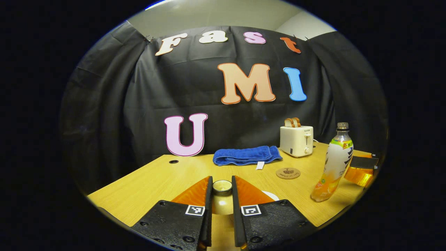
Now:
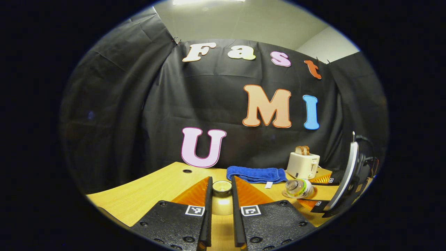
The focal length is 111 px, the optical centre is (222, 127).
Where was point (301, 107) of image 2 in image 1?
[283, 79]
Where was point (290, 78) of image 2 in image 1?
[267, 54]
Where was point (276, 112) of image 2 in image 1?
[256, 86]
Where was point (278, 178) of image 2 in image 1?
[270, 156]
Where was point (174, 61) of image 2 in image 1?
[148, 57]
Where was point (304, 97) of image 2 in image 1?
[285, 69]
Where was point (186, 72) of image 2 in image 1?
[160, 64]
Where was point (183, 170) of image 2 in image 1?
[170, 162]
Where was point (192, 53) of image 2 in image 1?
[164, 47]
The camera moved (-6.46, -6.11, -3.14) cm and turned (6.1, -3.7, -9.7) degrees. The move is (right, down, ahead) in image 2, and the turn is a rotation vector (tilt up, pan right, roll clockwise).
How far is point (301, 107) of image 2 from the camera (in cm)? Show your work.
Same point in image 1: (283, 79)
Lens distortion: too large to triangulate
Depth ≈ 65.8 cm
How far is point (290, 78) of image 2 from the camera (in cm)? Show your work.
Same point in image 1: (267, 54)
Lens distortion: too large to triangulate
Depth ≈ 68.2 cm
